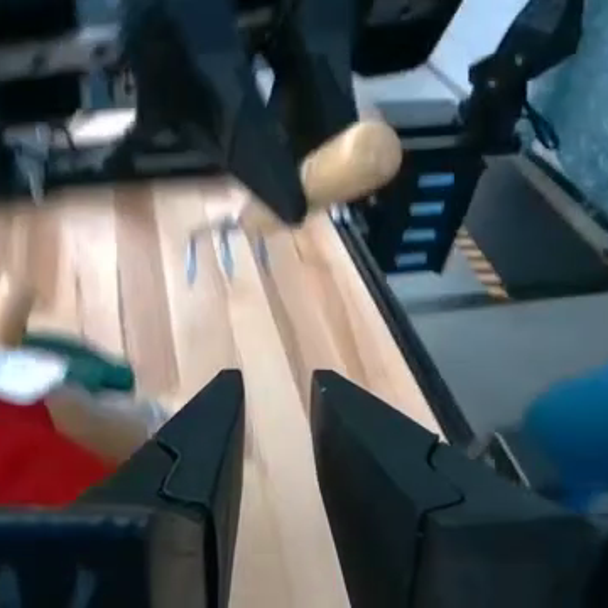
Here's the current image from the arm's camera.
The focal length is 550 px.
Distance, please: fingertips to the wooden-handled fork @ 352,161. I need it in cm. Number only.
=> 6.9
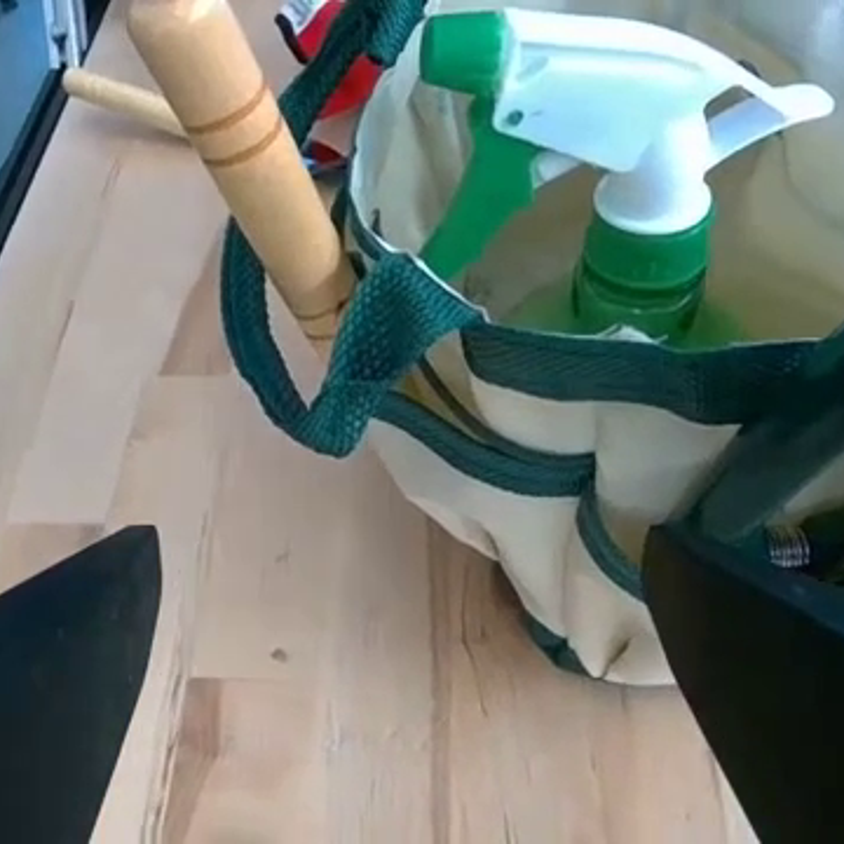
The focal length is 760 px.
Distance, please: fingertips to the wooden handle @ 240,127. I need it in cm. Number only.
=> 6.9
